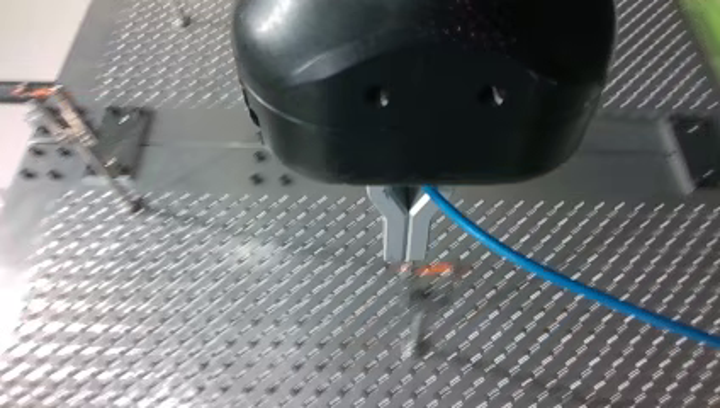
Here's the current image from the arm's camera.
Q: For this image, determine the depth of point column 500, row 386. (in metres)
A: 0.431 metres.
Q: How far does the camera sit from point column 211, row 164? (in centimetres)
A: 55.3 centimetres.
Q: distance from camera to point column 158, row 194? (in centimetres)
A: 53.3 centimetres.
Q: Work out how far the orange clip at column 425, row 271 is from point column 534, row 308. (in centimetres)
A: 10.2 centimetres.
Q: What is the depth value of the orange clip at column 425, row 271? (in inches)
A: 19.0 inches.
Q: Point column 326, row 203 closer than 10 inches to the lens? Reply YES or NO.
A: NO.
